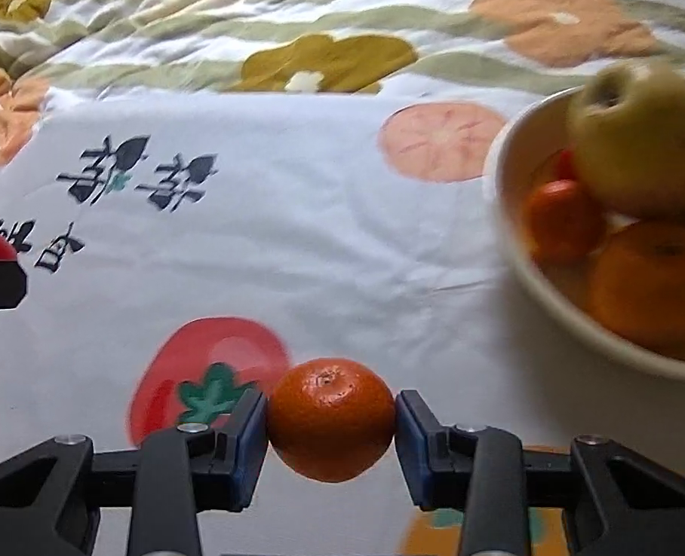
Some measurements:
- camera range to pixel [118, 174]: 370 millimeters
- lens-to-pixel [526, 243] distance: 261 millimeters
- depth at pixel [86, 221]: 344 millimeters
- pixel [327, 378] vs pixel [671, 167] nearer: pixel [327, 378]
